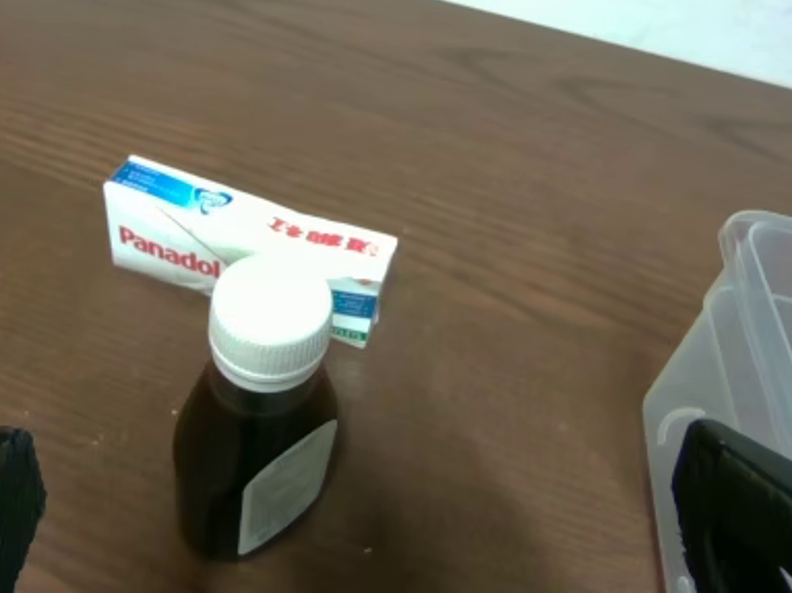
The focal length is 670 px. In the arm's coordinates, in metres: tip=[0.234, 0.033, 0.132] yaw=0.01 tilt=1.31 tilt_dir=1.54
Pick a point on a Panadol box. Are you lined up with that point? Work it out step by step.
Panadol box: at (193, 232)
Spot straight below the gripper: below the image
Offset right in the image ≈ -0.044 m
Offset up in the image ≈ 0.155 m
Image right, in the arm's axes = (cos(yaw), sin(yaw)) = (cos(0.01), sin(0.01)) = (1.000, 0.010)
Image up, in the arm's axes = (-sin(yaw), cos(yaw)) = (-0.010, 1.000)
Move = offset right · image right + offset up · image up = -0.044 · (1.000, 0.010) + 0.155 · (-0.010, 1.000) = (-0.046, 0.155) m
Target = tip + move = (0.234, 0.033) + (-0.046, 0.155) = (0.188, 0.188) m
Length of the move = √((-0.046)² + 0.155²) = 0.162 m
Lined up (within 0.02 m)? 0.162 ≥ 0.02, so no
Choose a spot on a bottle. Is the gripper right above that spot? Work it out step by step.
Bottle: at (261, 439)
Spot straight below the gripper: below the image
Offset right in the image ≈ -0.009 m
Offset up in the image ≈ 0.046 m
Image right, in the arm's axes = (cos(yaw), sin(yaw)) = (cos(0.01), sin(0.01)) = (1.000, 0.010)
Image up, in the arm's axes = (-sin(yaw), cos(yaw)) = (-0.010, 1.000)
Move = offset right · image right + offset up · image up = -0.009 · (1.000, 0.010) + 0.046 · (-0.010, 1.000) = (-0.009, 0.046) m
Target = tip + move = (0.234, 0.033) + (-0.009, 0.046) = (0.225, 0.079) m
Length of the move = √((-0.009)² + 0.046²) = 0.047 m
Lined up (within 0.02 m)? 0.047 ≥ 0.02, so no
